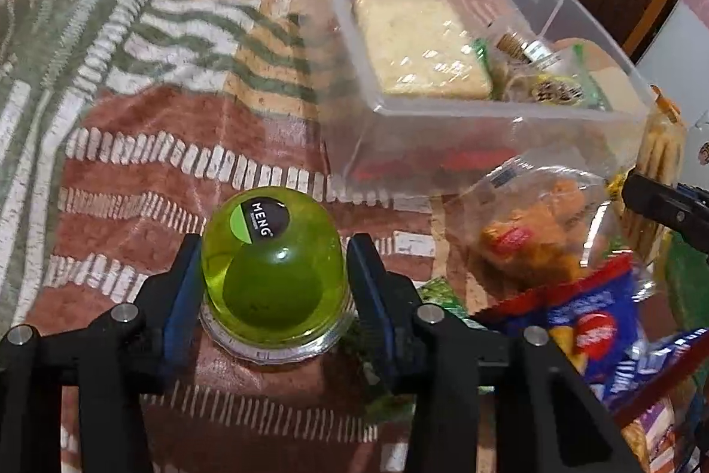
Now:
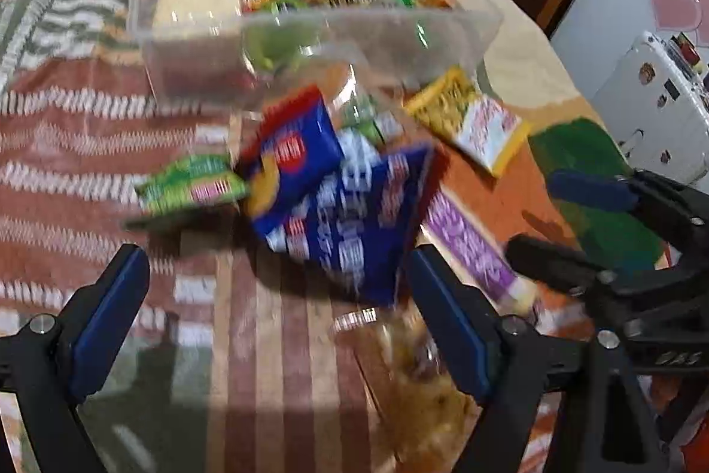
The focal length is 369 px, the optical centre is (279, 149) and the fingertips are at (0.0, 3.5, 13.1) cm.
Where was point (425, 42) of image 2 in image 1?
[609, 146]
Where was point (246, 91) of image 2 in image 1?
[447, 187]
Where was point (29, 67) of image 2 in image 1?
[120, 90]
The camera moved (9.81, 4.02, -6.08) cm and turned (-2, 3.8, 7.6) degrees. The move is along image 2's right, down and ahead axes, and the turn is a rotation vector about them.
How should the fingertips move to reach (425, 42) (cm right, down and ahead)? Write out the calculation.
Same point in image 1: (609, 146)
Lens distortion: too large to triangulate
Estimated depth ~ 23.5 cm
Right of the camera ~ 10.2 cm
Down from the camera ~ -7.4 cm
From the fingertips = (right, down, depth) - fingertips = (10.2, -7.4, 23.5) - (0.0, 3.5, 13.1) = (10.2, -10.9, 10.4) cm
Would closing now pinch that exact spot? no
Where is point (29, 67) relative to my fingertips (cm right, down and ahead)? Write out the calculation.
Same point in image 1: (120, 90)
Lens distortion: too large to triangulate
Estimated depth ~ 24.4 cm
Right of the camera ~ -20.3 cm
Down from the camera ~ -6.7 cm
From the fingertips = (right, down, depth) - fingertips = (-20.3, -6.7, 24.4) - (0.0, 3.5, 13.1) = (-20.3, -10.2, 11.3) cm
Would closing now pinch that exact spot? no
